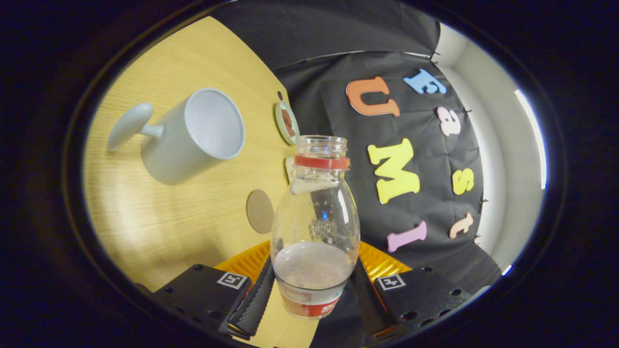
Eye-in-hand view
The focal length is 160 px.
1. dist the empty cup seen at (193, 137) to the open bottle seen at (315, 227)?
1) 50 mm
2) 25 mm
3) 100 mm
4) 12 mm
3
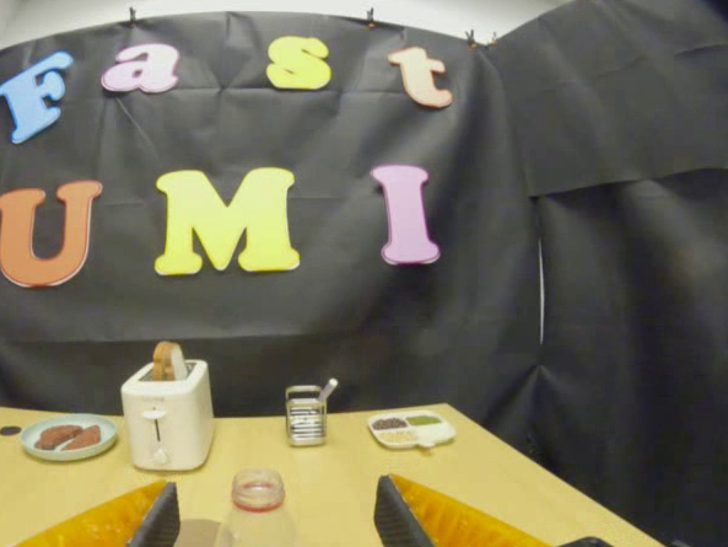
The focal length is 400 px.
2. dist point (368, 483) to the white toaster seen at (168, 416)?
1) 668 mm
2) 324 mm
2
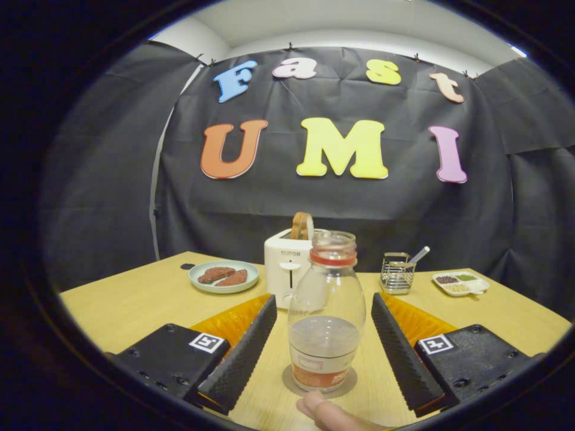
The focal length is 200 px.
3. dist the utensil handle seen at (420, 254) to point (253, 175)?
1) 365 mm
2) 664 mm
2
